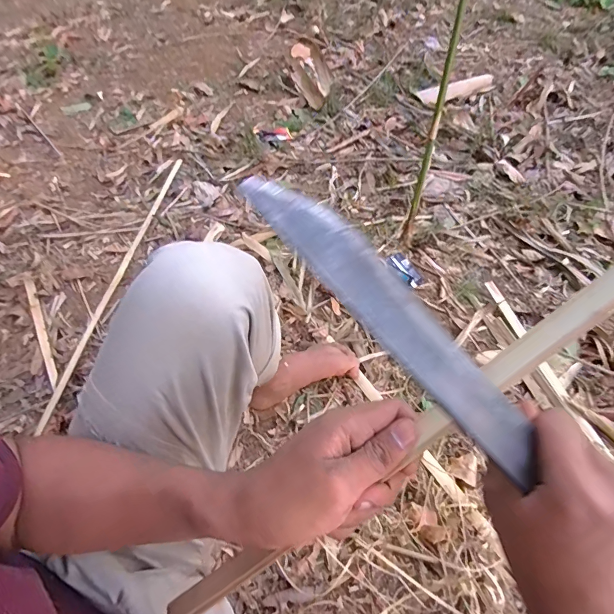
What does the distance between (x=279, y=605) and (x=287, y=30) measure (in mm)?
2133

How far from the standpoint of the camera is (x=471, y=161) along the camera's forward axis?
1212mm

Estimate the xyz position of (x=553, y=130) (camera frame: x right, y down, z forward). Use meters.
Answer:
(0.861, -0.617, 1.350)

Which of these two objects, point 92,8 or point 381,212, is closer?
point 381,212

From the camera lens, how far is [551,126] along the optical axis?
1363 millimetres

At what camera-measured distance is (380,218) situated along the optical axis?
1.040 meters

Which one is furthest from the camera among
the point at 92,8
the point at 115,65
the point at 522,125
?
the point at 92,8

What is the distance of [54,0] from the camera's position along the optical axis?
81.89 inches

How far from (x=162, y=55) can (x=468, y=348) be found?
5.543 feet

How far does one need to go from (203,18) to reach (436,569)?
7.407 feet

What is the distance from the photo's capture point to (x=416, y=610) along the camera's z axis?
54.4cm

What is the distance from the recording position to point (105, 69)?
1.550 meters

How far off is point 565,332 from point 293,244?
0.507ft

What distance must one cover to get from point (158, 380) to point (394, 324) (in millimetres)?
212

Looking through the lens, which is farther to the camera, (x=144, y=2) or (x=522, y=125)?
(x=144, y=2)

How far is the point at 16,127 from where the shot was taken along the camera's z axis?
4.165ft

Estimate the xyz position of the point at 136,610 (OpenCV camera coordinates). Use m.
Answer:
(-0.141, 0.252, 0.321)

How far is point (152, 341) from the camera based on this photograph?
310mm

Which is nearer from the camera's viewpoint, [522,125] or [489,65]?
[522,125]

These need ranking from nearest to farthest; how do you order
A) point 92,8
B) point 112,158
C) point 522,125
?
point 112,158 < point 522,125 < point 92,8

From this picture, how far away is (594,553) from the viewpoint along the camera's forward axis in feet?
0.596

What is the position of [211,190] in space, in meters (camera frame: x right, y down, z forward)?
(-0.259, -0.316, 1.051)

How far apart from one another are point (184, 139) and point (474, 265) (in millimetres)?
977
